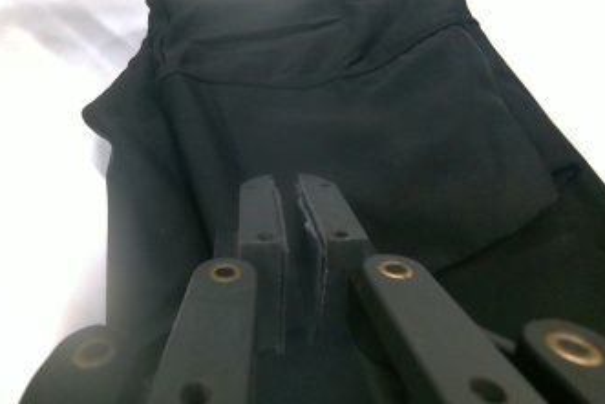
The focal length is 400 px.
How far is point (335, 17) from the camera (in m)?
0.236
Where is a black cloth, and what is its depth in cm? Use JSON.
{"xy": [342, 81], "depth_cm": 20.9}
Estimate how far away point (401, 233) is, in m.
0.158
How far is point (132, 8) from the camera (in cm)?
27.3
